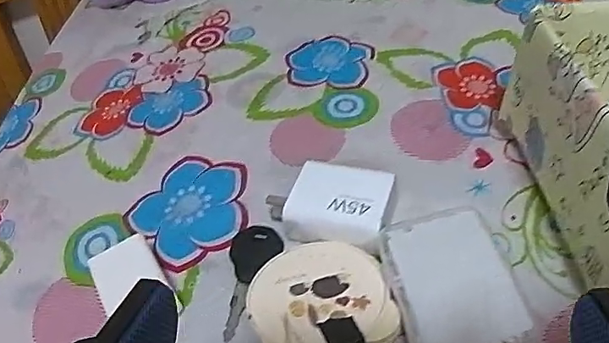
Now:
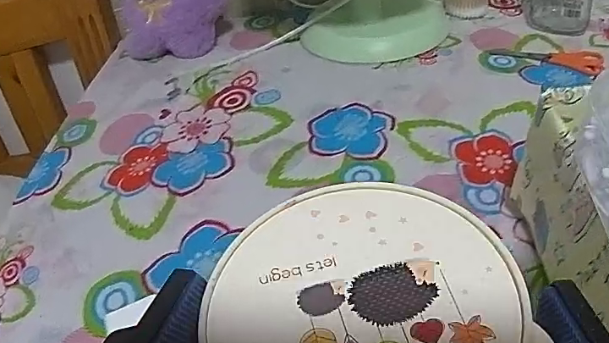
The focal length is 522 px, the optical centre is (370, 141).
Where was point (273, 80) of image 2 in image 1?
[246, 18]
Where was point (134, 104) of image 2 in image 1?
[104, 51]
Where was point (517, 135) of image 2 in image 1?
[499, 61]
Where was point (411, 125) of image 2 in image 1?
[391, 54]
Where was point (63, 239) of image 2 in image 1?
[37, 189]
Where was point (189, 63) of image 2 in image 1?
[158, 6]
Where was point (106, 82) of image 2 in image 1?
[72, 33]
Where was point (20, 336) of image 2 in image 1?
out of view
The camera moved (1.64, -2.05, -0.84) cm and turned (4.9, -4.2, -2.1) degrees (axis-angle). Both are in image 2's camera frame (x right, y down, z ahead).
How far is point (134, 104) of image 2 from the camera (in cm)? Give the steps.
Match in image 1: (104, 51)
Lens distortion: too large to triangulate
Depth ≈ 51.5 cm
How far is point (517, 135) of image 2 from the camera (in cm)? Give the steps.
Match in image 1: (499, 61)
Lens distortion: small
Without the rotation = (499, 61) rotated by (-4.9, 4.2, 2.1) degrees = (541, 111)
Parallax in x = 541 − 517 = 24 px
Pixels from centre = 541 − 370 = 171 px
Depth = (focal length × move right − pixels from centre × move ahead) / parallax = (522 × 1.64 − 171 × (-0.84)) / 24 = (856.08 − (-143.64)) / 24 = 999.72 / 24 = 41.7 cm
